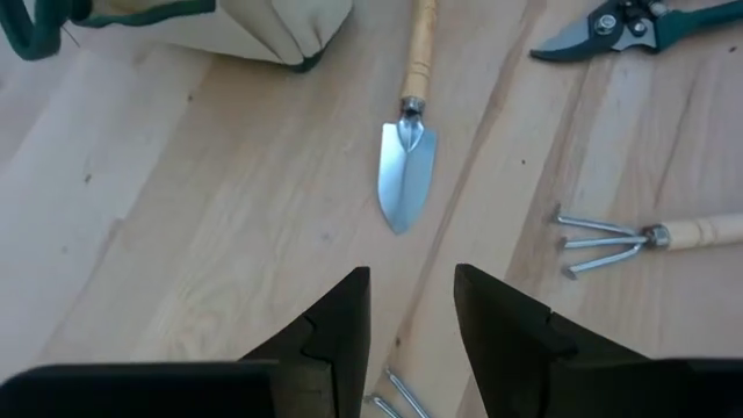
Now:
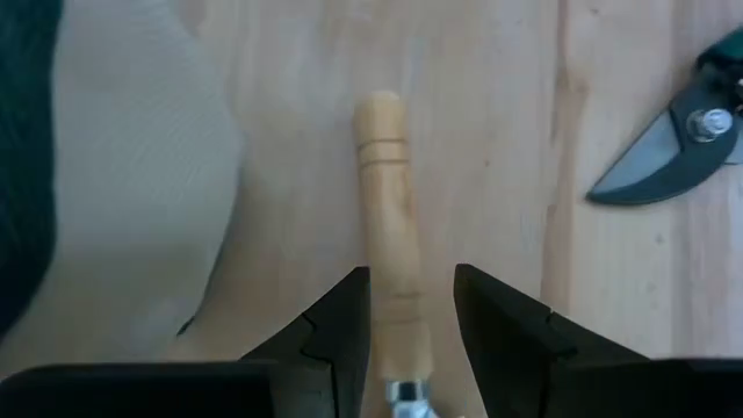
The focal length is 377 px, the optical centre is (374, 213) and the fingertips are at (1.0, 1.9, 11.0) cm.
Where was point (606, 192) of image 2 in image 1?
[547, 51]
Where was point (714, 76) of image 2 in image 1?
[615, 0]
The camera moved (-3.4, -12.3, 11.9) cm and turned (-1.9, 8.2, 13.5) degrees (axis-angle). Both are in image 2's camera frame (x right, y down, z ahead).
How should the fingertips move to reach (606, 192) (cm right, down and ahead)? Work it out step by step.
In image 1: (547, 51)
Lens distortion: small
With the camera's turn undone = (547, 51) rotated by (1.9, -8.2, -13.5) degrees = (446, 15)
Disparity in y = 15 - 192 = -177 px
Pixels from centre = 15 - 213 = -198 px
Depth = (focal length * move down - pixels from centre * move ahead) / disparity = (377 * (-12.3) - (-198) * 11.9) / (-177) = (-4637.1 - (-2356.2)) / (-177) = -2280.9 / (-177) = 12.9 cm
Right of the camera = (x - centre x) * depth / focal length = (606 - 374) * 12.9 / 377 = 7.9 cm
Down from the camera = (y - centre y) * depth / focal length = (192 - 213) * 12.9 / 377 = -0.7 cm
Offset = (right, down, depth) - fingertips = (7.9, -0.7, 12.9) - (1.0, 1.9, 11.0) = (6.9, -2.6, 1.9) cm
Would closing now pinch that exact spot? no
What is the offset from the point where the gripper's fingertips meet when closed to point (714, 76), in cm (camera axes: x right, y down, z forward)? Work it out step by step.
In image 1: (615, 0)
Lens distortion: small
With the camera's turn undone = (615, 0) rotated by (1.9, -8.2, -13.5) degrees = (496, -44)
Disparity in x = 496 - 714 = -218 px
Pixels from centre = 496 - 374 = 122 px
Depth = (focal length * move right - pixels from centre * move ahead) / disparity = (377 * (-3.4) - 122 * 11.9) / (-218) = (-1281.8 - 1451.8) / (-218) = -2733.6 / (-218) = 12.5 cm
Right of the camera = (x - centre x) * depth / focal length = (714 - 374) * 12.5 / 377 = 11.3 cm
Down from the camera = (y - centre y) * depth / focal length = (76 - 213) * 12.5 / 377 = -4.5 cm
Offset = (right, down, depth) - fingertips = (11.3, -4.5, 12.5) - (1.0, 1.9, 11.0) = (10.3, -6.4, 1.5) cm
Would closing now pinch that exact spot? no
